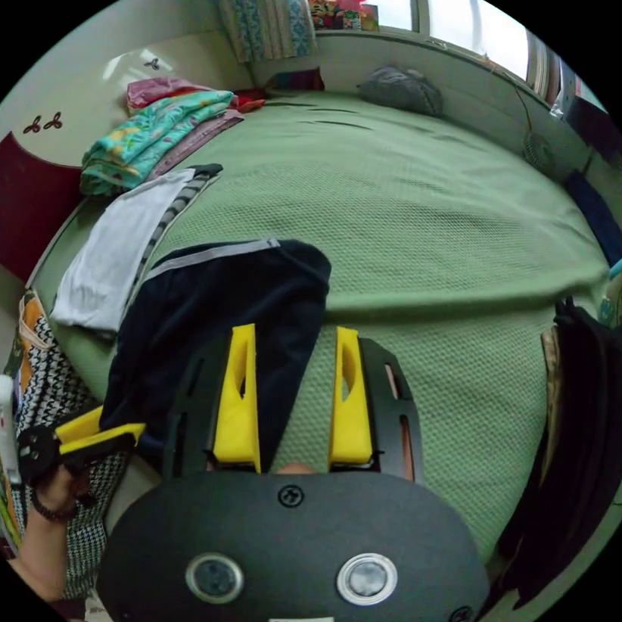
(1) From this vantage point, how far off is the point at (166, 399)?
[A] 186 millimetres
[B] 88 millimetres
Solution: A
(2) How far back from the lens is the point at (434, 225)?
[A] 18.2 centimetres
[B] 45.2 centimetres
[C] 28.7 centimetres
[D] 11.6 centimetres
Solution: C
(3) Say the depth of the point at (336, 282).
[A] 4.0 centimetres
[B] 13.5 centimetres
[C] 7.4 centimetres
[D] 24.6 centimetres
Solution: D
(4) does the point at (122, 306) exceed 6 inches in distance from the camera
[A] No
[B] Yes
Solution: B
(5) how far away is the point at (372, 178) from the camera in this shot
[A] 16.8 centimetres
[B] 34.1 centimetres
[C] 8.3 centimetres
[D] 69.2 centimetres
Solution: B
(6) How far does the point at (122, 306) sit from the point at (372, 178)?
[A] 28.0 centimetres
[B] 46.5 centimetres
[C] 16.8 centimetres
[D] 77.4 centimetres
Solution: B
